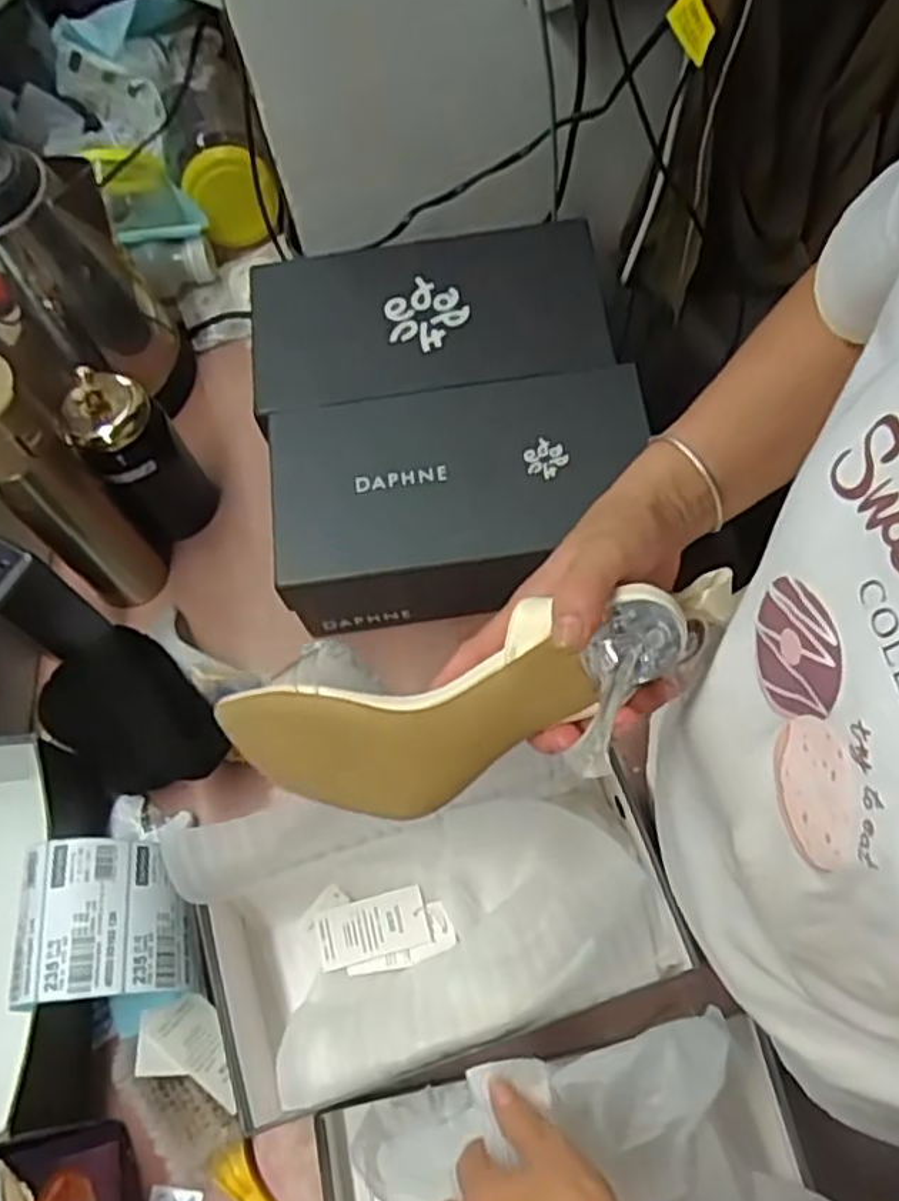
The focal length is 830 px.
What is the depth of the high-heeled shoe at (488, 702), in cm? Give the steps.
Edges: (226, 735), (734, 610)
Real size parallel to the image plane ≈ 23.8 cm
Size in pixels = √((734 - 226)² + (735 - 610)²) = 523 px
Distance = focal length · real size / size in pixels = 830 · 23.8 / 523 = 37.8 cm
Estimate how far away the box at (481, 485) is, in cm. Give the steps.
Edges: (271, 495), (646, 443)
Real size parallel to the image plane ≈ 30.6 cm
Size in pixels = √((646 - 271)² + (495 - 443)²) = 379 px
Distance = focal length · real size / size in pixels = 830 · 30.6 / 379 = 67.0 cm
